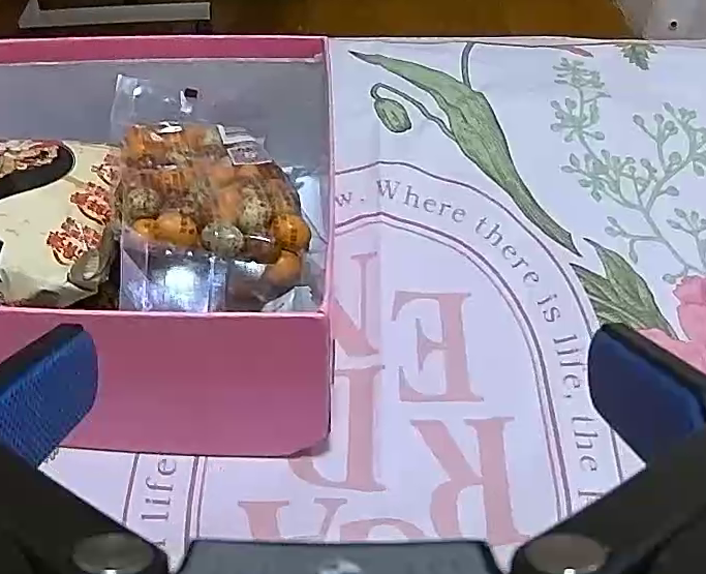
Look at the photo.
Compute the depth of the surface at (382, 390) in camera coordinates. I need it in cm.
39.9 cm

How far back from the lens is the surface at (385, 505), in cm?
35.4 cm

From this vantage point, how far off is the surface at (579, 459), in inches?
14.3 in

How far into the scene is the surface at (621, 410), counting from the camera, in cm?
12.6 cm

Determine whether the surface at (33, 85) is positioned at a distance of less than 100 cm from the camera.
Yes

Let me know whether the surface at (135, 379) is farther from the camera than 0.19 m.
Yes

